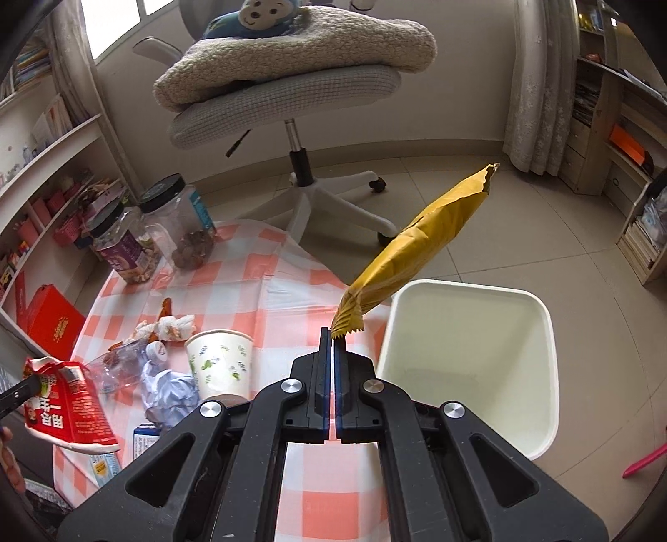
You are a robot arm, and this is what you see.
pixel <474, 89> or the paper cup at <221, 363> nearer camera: the paper cup at <221, 363>
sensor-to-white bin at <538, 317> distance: 26.5 cm
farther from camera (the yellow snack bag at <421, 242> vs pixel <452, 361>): pixel <452, 361>
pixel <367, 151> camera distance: 113.9 cm
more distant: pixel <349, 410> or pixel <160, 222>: pixel <160, 222>
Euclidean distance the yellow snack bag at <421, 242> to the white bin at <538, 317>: 31.8 cm
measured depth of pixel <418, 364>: 40.0 cm
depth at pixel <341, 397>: 7.7 cm
